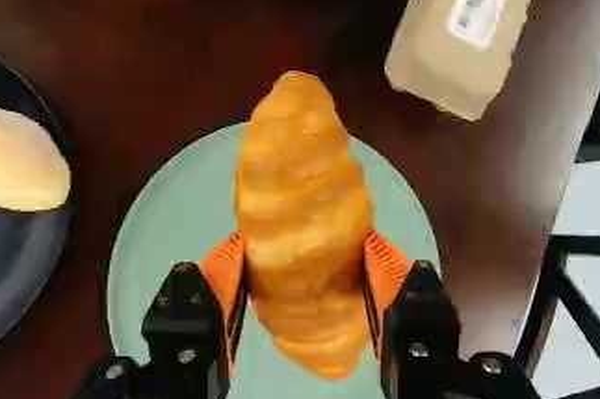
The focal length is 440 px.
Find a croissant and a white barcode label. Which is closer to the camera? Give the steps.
Croissant: pixel (301, 201), depth: about 16.7 cm
White barcode label: pixel (476, 12), depth: about 35.9 cm
Comparison: 16.7 < 35.9
Closer: croissant
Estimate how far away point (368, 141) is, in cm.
39.6
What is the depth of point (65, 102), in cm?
35.4
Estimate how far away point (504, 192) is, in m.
0.410
